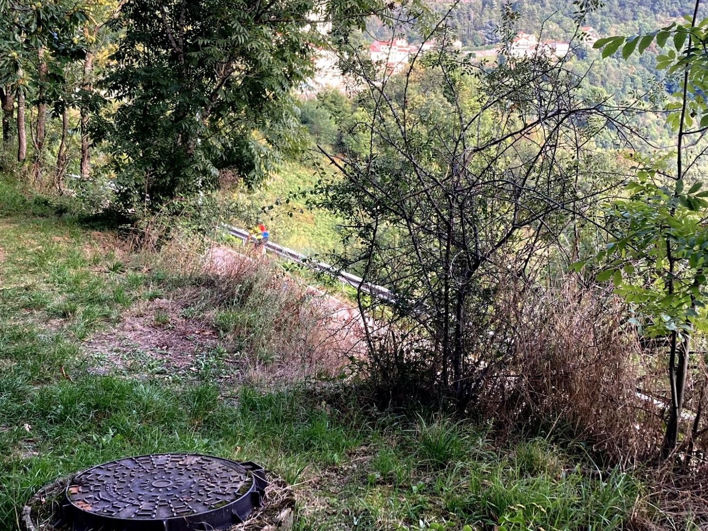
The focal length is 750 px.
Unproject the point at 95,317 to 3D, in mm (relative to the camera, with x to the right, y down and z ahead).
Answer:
(-2818, 566, 8104)

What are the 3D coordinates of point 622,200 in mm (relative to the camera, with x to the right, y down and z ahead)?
(1497, -357, 4301)

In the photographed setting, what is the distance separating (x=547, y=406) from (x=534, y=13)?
11.5 feet

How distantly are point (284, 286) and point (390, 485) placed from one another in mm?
4930

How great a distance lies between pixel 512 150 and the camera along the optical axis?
5.48m

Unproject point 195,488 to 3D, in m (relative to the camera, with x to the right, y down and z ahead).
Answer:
(-0.84, 1.18, 3.91)

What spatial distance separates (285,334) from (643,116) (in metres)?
4.09

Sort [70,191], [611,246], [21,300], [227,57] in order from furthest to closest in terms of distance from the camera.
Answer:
[70,191]
[227,57]
[21,300]
[611,246]

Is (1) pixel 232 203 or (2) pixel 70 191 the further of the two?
(2) pixel 70 191

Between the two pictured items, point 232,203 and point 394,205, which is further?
point 232,203

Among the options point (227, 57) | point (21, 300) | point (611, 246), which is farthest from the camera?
point (227, 57)

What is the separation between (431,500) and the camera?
14.0ft

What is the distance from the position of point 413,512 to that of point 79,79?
15.4 m

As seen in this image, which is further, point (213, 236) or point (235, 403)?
point (213, 236)

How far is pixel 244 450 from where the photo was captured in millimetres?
4788

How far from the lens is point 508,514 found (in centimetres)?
393

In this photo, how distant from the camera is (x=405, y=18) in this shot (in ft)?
36.8

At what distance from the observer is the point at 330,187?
6.44m

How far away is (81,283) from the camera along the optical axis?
953 centimetres

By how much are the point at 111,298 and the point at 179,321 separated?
1.11 metres

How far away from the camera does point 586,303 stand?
16.8 ft

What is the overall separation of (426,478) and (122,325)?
4.61 m

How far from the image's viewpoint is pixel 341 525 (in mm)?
3954
